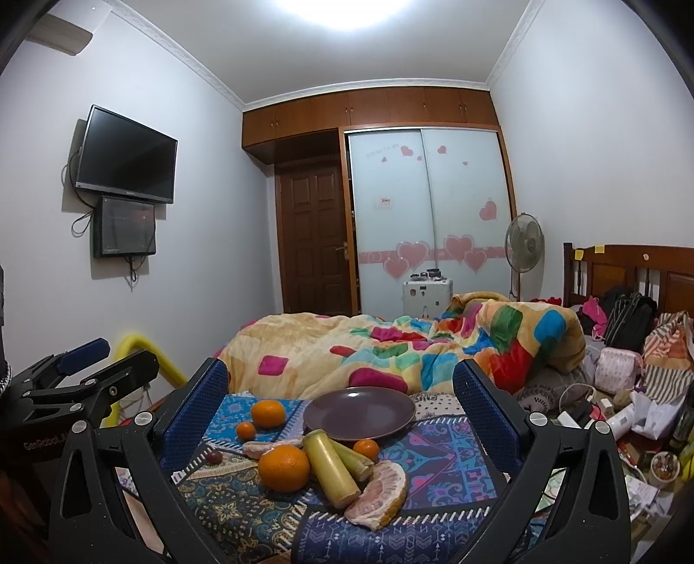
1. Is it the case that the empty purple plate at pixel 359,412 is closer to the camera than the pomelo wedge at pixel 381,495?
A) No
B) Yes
A
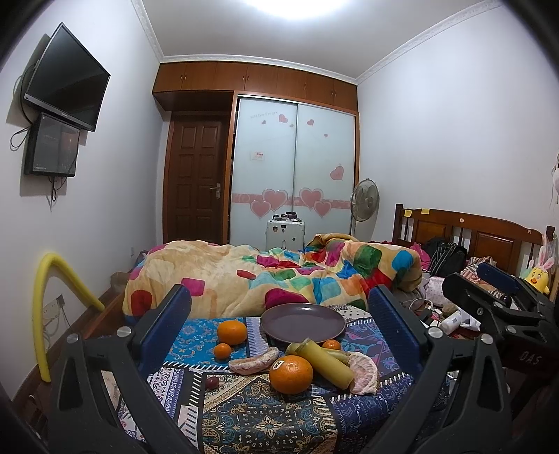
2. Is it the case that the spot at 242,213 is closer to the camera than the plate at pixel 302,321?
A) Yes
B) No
B
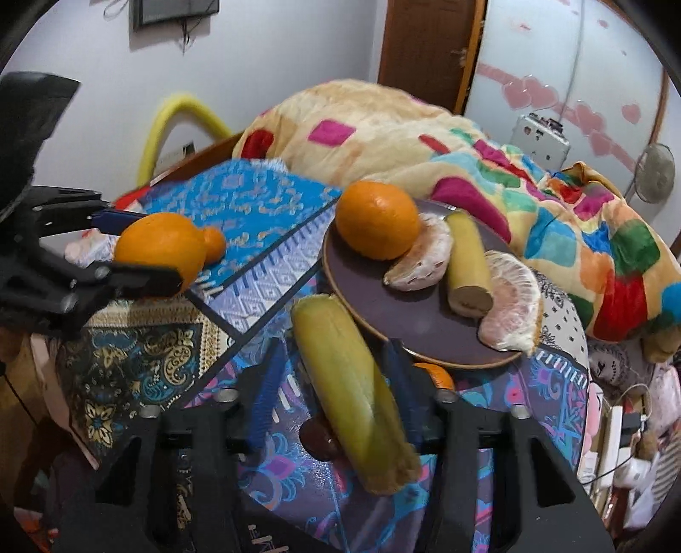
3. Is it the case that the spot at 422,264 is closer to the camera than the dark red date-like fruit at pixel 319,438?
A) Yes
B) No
B
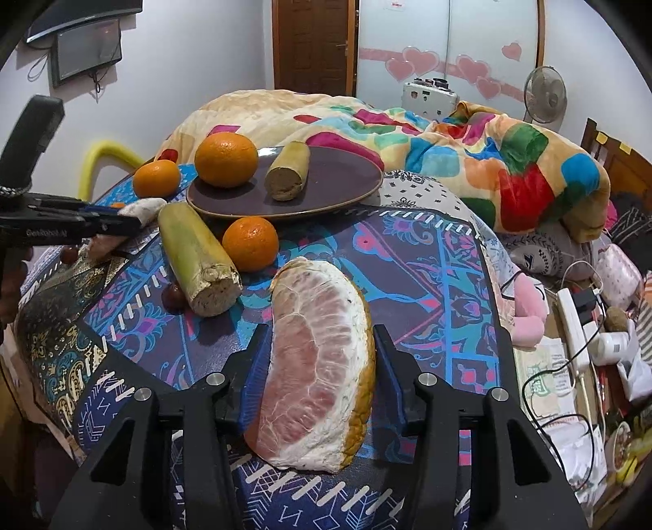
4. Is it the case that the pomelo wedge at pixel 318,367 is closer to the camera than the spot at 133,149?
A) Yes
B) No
A
